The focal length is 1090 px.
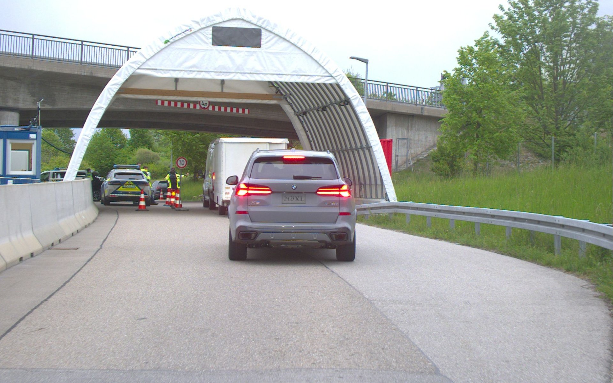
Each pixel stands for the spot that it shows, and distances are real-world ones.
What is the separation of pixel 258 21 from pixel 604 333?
26.4m

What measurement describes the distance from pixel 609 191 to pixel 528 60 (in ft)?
93.6

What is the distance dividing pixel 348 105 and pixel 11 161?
1393 centimetres

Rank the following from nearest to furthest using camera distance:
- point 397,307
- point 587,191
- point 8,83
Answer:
1. point 397,307
2. point 587,191
3. point 8,83

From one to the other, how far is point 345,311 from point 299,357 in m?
2.77

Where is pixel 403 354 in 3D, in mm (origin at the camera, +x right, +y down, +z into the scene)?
(813, 1363, 9014)

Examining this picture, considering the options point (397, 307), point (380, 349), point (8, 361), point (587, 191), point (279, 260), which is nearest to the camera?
point (8, 361)

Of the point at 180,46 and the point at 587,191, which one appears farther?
the point at 180,46

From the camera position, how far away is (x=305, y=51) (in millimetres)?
35682

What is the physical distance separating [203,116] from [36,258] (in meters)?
47.5

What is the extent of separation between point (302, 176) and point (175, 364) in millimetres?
7914

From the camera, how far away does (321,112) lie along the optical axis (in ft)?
142

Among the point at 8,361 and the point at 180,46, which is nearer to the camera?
the point at 8,361

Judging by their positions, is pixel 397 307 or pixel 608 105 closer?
pixel 397 307

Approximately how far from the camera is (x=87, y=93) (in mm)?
54019

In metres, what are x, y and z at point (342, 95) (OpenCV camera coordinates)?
(1.33, -3.26, 38.85)

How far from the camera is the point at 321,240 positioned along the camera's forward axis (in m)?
15.9

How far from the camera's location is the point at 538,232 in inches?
779

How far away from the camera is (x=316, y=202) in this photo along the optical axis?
629 inches

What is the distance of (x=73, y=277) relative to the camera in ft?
48.2

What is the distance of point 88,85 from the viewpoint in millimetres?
53945

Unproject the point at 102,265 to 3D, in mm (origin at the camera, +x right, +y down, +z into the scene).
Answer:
(-3049, 1167, 16526)

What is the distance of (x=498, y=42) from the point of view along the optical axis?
46.9 m
